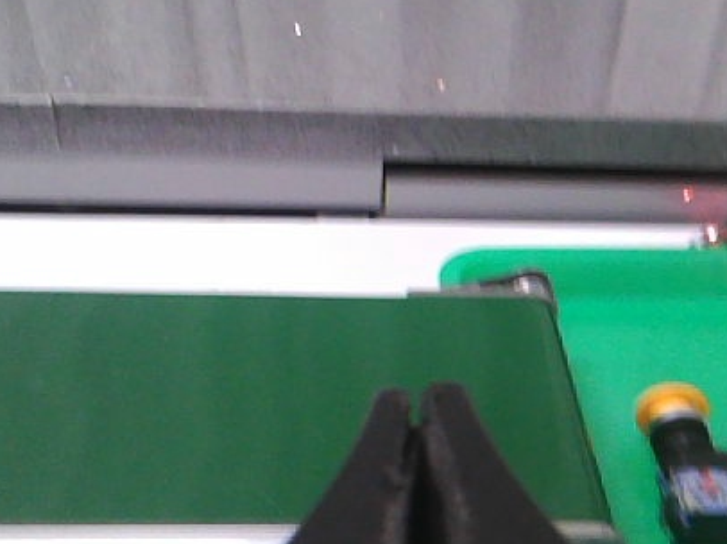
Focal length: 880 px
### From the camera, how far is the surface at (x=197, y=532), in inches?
13 in.

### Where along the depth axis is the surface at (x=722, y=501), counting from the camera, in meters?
0.40 m.

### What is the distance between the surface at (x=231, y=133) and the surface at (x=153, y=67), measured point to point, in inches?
4 in.

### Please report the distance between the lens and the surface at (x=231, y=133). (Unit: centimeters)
60 cm.

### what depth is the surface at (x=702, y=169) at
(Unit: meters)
0.62 m.

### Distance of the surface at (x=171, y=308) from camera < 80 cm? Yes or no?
Yes.

